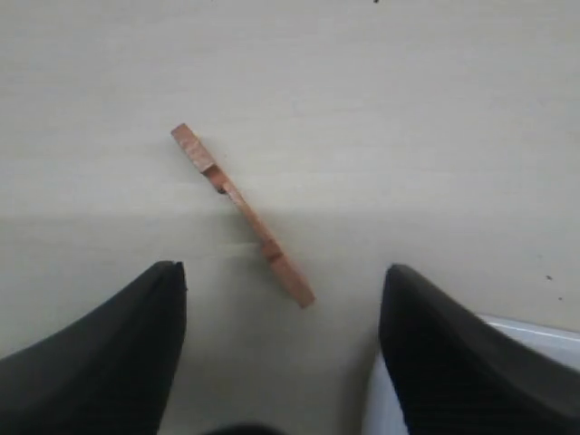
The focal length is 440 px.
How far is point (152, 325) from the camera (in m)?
0.09
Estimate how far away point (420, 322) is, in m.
0.09
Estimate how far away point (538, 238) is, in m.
0.17
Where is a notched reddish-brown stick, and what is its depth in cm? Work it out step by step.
Location: (294, 283)
Opposite edges: (177, 126), (310, 303)
Span in the image = √((310 − 177)² + (303 − 126)²) = 221 px
Actual span ≈ 7.3 cm
Depth = focal length × actual span / span in the image = 440 × 7.3 / 221 = 14.5 cm
